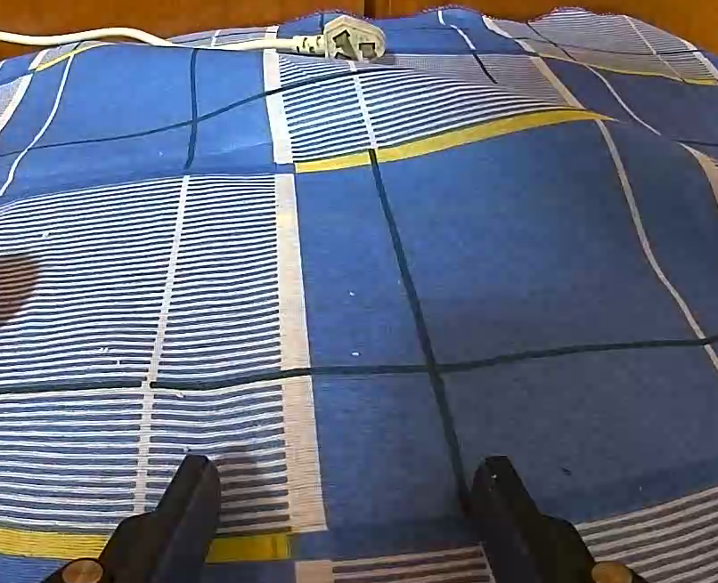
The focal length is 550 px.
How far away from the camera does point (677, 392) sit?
14.1 centimetres

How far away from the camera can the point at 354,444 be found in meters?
0.129

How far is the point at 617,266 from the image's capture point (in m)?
0.181

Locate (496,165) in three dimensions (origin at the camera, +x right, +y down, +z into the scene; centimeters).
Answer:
(5.5, -5.0, 21.0)

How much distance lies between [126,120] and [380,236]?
160mm

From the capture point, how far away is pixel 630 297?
170 mm

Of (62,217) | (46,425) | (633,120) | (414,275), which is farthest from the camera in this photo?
(633,120)

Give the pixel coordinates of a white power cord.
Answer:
[2, 37]

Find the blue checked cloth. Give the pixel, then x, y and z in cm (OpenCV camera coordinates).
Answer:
[536, 271], at (6.0, -0.7, 17.8)

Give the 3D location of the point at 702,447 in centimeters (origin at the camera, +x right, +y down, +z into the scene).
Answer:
(9.6, 4.2, 12.7)

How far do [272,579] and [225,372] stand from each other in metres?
0.060

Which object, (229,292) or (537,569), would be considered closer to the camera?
(537,569)

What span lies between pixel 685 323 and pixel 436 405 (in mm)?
96

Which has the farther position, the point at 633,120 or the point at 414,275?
the point at 633,120

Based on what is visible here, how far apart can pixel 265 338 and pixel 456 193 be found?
98 mm

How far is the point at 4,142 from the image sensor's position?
0.253 metres

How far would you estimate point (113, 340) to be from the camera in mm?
151

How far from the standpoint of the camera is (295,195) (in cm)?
20.7

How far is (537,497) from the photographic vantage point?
118 millimetres
